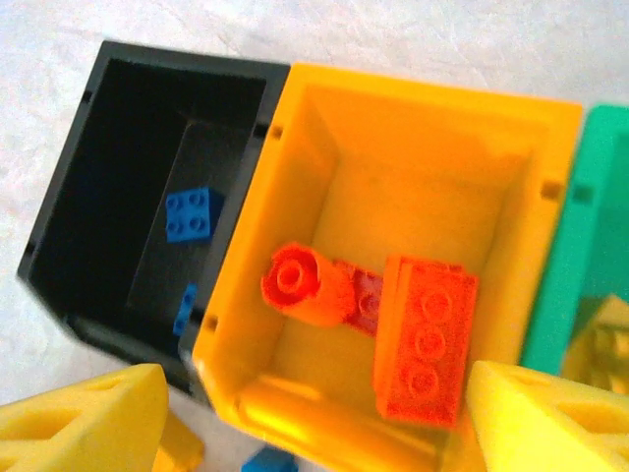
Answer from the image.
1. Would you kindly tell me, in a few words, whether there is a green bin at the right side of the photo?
Yes, there is.
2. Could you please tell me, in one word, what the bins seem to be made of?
Plastic
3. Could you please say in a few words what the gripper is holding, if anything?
Nothing, it appears empty.
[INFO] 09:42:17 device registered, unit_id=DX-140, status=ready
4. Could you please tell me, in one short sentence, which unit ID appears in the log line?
The unit ID is DX-140.
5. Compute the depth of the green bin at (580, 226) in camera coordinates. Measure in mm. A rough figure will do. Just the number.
133
